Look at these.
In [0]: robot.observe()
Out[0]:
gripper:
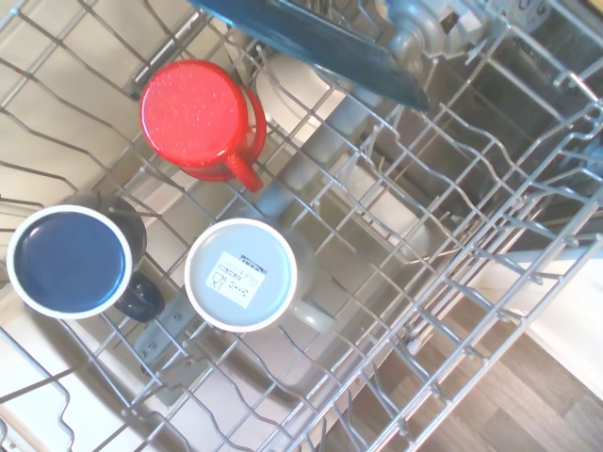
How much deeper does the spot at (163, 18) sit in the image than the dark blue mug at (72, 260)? 8.2 cm
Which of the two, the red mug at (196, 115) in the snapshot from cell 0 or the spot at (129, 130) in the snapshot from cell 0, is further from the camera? the spot at (129, 130) in the snapshot from cell 0
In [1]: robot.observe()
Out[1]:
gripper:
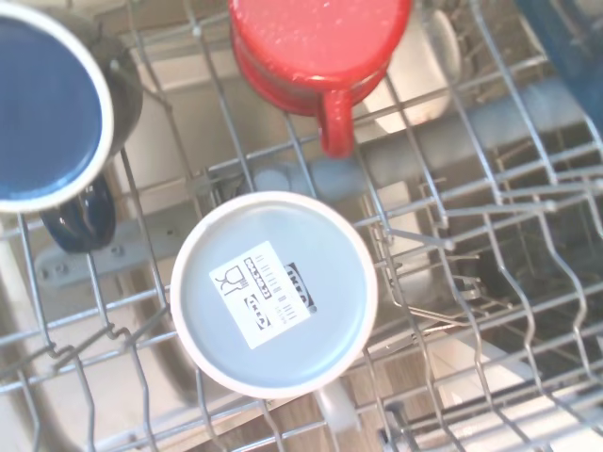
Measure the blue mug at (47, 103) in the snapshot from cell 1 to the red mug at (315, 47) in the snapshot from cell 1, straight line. 11.2 cm
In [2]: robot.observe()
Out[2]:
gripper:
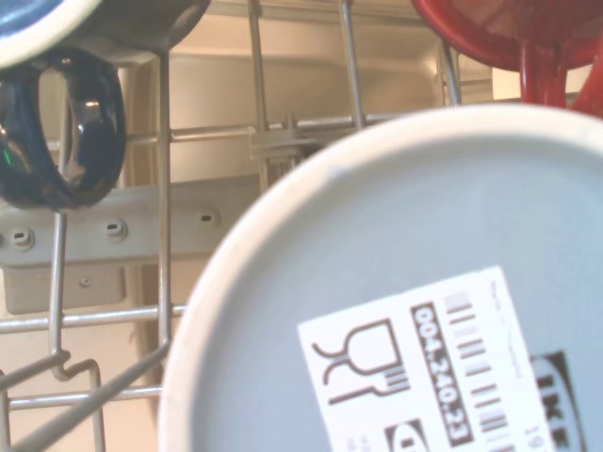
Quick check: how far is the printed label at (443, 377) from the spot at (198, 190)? 15.6 cm
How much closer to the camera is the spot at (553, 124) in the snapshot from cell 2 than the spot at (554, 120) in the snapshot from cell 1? 26.3 cm
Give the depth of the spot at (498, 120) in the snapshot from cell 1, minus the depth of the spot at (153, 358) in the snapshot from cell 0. -20.0 cm
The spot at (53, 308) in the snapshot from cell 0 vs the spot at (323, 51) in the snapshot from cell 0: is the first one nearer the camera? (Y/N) N
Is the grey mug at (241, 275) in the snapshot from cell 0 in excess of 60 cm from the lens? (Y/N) N
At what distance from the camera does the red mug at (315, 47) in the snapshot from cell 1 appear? 24.2 cm
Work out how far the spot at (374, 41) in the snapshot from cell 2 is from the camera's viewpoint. 53.1 cm
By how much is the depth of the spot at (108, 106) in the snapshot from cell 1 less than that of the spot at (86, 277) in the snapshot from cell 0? 18.1 cm
